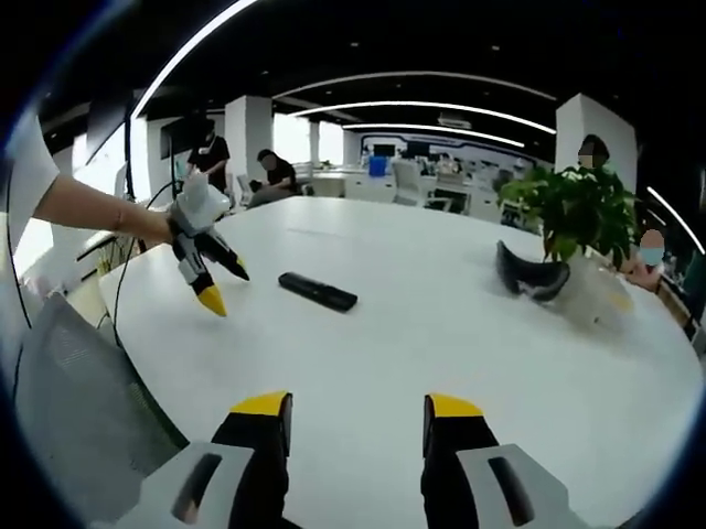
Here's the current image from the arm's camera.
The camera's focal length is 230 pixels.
the spot at [488, 282] distance from viewpoint (centimeters)	42.6
d(the spot at [391, 84], the spot at [381, 345]) (centimeters)	363.1
Euclidean the spot at [498, 137]–the spot at [474, 393] (centimeters)	496.4
camera range to the spot at [474, 393] (centimeters)	20.8
the spot at [488, 282] → the spot at [419, 249] length (centimeters)	19.6
the spot at [391, 84] depth (from camera) (centimeters)	240.6
farther from camera (the spot at [381, 345] vs the spot at [419, 249])	spot at [419, 249]
